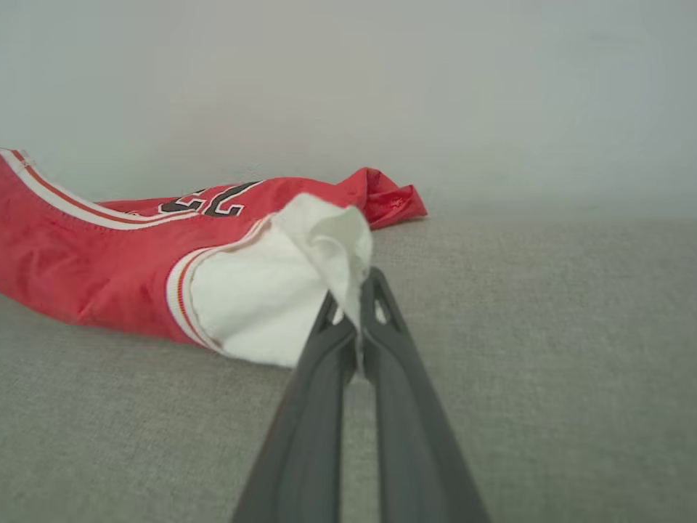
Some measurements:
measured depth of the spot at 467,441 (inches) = 5.9
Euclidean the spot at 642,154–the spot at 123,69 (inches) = 22.6
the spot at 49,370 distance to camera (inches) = 8.2
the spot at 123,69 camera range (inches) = 15.4
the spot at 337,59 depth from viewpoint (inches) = 13.6
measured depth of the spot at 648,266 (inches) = 8.2
